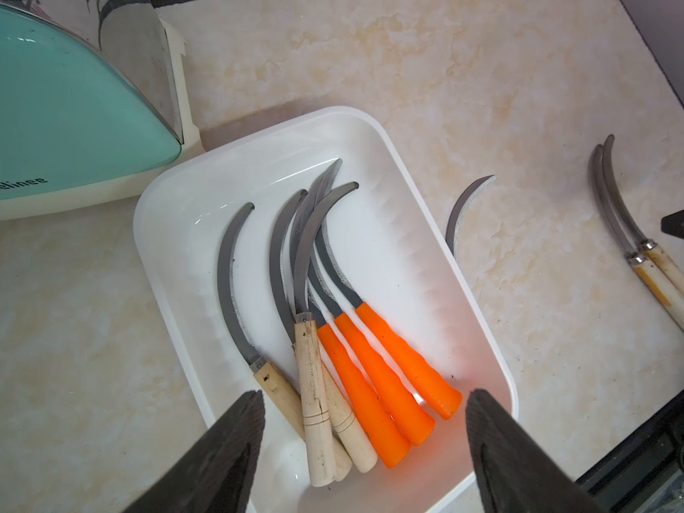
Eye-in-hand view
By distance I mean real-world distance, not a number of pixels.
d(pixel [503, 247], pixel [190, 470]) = 388 millimeters
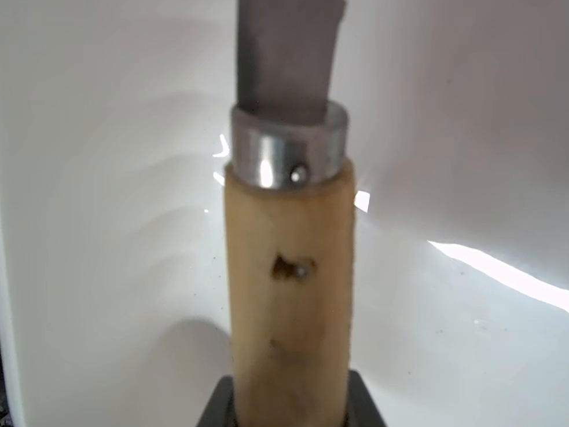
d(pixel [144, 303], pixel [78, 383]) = 32 millimeters
